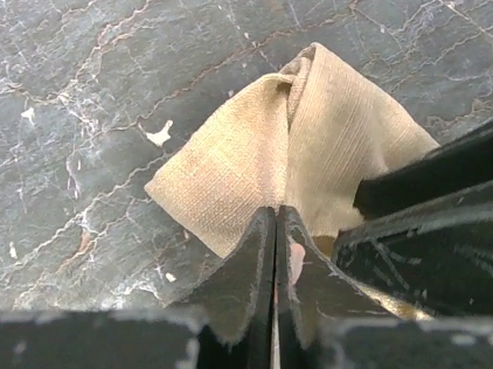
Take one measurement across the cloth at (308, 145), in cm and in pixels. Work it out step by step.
Physical span: about 7.9 cm
Edge pixels: (208, 246), (371, 83)
Span in the image = sqrt((371 - 208)^2 + (246 - 83)^2) = 231 px
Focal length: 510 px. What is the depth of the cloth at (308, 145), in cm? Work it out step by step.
Distance = focal length * physical span / span in the image = 510 * 7.9 / 231 = 17.4 cm
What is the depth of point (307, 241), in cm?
11.3
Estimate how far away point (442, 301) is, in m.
0.130
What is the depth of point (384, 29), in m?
0.215
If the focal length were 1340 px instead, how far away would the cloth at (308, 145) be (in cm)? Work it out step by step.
Distance = focal length * physical span / span in the image = 1340 * 7.9 / 231 = 45.8 cm
